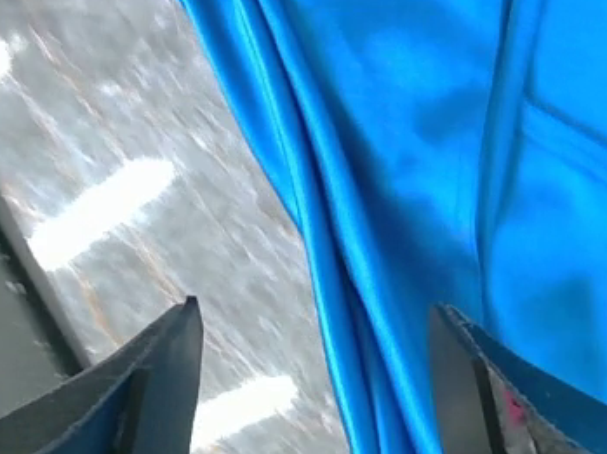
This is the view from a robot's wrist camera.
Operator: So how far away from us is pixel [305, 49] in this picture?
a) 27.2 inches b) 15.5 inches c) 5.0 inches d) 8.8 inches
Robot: d
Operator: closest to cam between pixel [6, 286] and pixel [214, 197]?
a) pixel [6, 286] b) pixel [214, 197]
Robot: b
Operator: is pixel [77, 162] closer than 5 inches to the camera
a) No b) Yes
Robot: a
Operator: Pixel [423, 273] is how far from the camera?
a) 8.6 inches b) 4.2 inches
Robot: a
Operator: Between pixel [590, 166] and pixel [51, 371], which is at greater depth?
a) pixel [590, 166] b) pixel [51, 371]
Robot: b
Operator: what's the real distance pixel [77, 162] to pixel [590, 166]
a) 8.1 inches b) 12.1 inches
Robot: a
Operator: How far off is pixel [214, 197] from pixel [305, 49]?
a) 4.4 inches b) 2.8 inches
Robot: b
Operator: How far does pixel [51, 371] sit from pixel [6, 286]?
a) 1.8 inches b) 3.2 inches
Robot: a
